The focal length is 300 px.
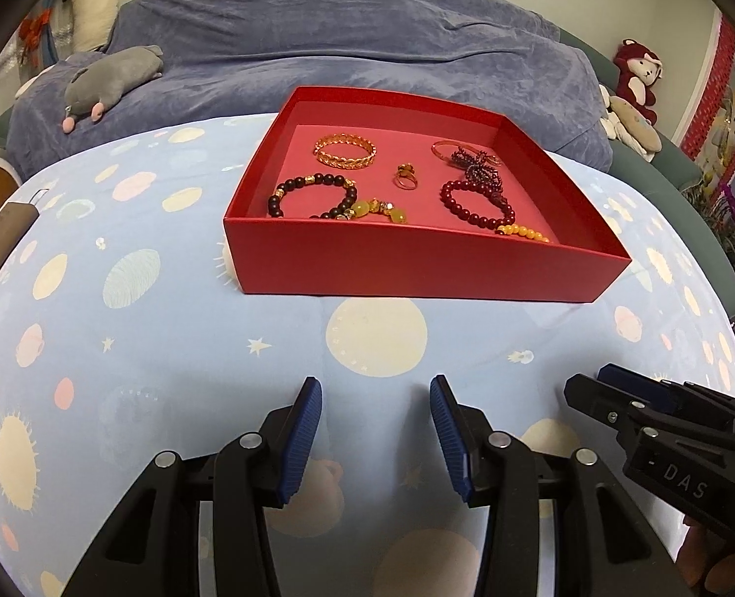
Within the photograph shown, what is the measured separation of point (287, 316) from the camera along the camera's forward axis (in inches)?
5.78

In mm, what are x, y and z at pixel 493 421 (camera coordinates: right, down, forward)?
(60, 59, 127)

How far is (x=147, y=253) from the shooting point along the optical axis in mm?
161

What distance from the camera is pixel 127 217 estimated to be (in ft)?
0.592

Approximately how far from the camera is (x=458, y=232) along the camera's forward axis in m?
0.125

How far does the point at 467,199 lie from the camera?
0.234 meters

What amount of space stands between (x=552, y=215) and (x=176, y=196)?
31.9 cm

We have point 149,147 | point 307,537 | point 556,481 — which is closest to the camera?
point 556,481

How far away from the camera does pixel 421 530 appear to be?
0.094 m

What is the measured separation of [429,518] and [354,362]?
7.8cm

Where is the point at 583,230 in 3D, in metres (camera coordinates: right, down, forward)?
(0.170, -0.055, 0.190)

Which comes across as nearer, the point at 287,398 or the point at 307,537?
the point at 307,537

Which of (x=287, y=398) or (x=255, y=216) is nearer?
(x=287, y=398)

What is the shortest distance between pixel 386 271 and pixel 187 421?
0.117m

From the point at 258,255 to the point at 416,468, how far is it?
115mm

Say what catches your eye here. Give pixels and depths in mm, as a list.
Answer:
- table [128, 328]: 128 mm
- red box [422, 274]: 147 mm

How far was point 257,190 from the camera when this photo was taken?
0.158m

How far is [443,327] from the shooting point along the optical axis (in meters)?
0.155
